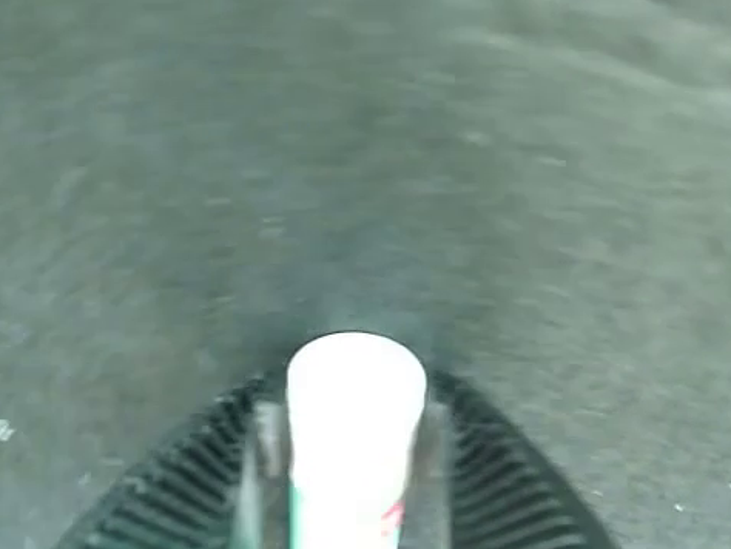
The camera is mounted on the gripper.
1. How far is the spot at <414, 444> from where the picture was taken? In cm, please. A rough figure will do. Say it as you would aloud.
twelve centimetres
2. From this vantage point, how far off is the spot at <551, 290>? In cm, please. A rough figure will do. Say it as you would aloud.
eleven centimetres
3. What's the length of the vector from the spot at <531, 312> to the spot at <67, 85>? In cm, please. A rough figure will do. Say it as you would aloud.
eight centimetres
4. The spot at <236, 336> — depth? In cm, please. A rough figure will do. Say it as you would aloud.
thirteen centimetres
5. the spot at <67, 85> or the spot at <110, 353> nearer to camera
the spot at <67, 85>
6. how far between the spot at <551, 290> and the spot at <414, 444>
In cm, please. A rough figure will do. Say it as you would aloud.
three centimetres
